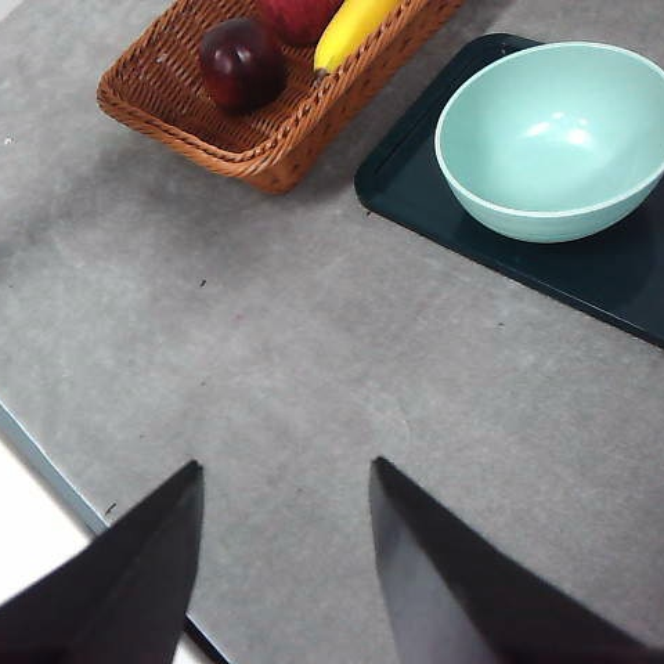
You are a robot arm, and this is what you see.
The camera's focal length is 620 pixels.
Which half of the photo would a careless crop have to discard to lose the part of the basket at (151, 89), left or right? left
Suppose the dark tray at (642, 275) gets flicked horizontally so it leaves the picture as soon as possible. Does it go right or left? right
